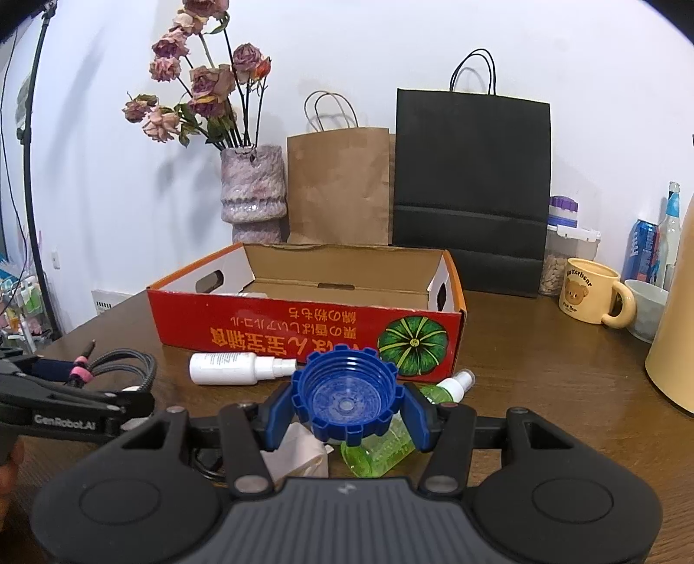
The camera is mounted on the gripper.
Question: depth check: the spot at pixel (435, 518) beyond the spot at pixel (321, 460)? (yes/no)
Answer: No.

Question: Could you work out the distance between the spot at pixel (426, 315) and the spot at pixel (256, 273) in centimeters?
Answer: Approx. 35.5 cm.

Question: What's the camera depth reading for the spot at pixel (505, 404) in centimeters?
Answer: Approx. 24.5 cm.

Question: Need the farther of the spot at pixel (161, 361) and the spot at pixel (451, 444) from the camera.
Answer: The spot at pixel (161, 361).

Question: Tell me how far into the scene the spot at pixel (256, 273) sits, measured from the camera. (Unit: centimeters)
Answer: Approx. 52.5 cm.

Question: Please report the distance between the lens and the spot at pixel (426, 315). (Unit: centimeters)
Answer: Approx. 25.0 cm.

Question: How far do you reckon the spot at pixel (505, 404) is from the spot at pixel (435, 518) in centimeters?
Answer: Approx. 23.6 cm.

